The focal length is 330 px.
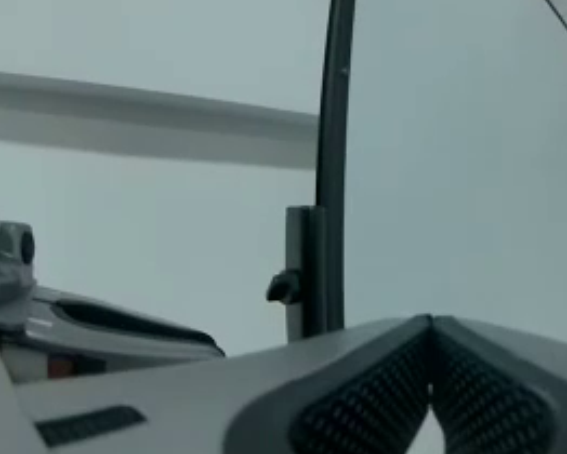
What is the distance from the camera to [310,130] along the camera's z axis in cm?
117.6

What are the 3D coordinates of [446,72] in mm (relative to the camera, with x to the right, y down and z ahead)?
(177, -178, 313)

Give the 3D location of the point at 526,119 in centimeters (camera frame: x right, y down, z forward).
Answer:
(39.8, -17.3, 42.0)

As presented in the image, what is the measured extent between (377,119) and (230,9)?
934 mm

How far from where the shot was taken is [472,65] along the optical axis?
341 millimetres

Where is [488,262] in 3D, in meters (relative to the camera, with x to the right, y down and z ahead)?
(0.243, 0.055, 0.353)

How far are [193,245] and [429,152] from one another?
35.89 inches

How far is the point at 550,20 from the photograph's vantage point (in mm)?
523

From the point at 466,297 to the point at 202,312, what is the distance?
91.9cm

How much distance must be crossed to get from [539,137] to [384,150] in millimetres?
409

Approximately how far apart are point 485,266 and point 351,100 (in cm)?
26.6

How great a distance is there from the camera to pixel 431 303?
305mm

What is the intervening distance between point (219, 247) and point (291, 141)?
0.423 metres

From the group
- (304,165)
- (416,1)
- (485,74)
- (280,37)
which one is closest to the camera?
(416,1)

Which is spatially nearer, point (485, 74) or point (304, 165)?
point (485, 74)

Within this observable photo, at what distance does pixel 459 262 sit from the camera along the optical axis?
0.326m

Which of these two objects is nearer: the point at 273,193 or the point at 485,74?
the point at 485,74

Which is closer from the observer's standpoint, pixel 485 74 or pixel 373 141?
pixel 373 141

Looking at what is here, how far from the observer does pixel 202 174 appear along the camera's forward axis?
3.609 feet

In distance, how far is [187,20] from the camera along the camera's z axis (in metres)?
0.928

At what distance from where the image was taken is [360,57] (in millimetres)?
259

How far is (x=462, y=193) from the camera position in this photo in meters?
0.327

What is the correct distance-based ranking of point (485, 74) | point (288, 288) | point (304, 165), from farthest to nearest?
1. point (304, 165)
2. point (485, 74)
3. point (288, 288)
